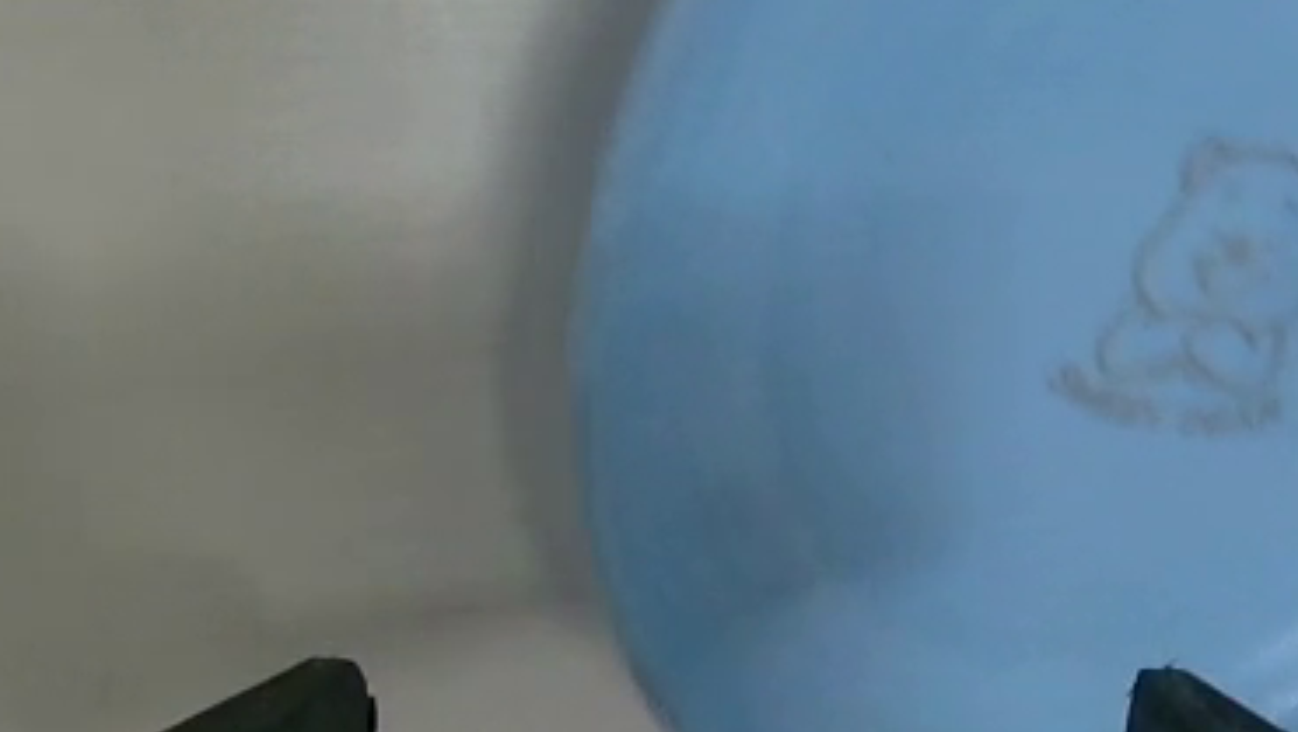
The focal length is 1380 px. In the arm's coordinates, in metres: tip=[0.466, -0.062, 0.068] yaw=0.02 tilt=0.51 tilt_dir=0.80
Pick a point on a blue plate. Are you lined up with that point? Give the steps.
Blue plate: pixel (1247, 162)
Going straight down, the gripper lands at: (644, 532)
Error right in the picture ≈ 0.091 m
Error up in the picture ≈ 0.038 m
Picture right, in the arm's axes = (cos(yaw), sin(yaw)) = (cos(0.02), sin(0.02)) = (1.000, 0.020)
Picture up, in the arm's axes = (-sin(yaw), cos(yaw)) = (-0.020, 1.000)
Move = error right * picture right + error up * picture up = 0.091 * (1.000, 0.020) + 0.038 * (-0.020, 1.000) = (0.090, 0.040) m
Goal = tip + move = (0.466, -0.062) + (0.090, 0.040) = (0.556, -0.022) m
Distance to move = sqrt(0.090^2 + 0.040^2) = 0.098 m
Lined up (within 0.02 m)? 0.098 >= 0.02, so no
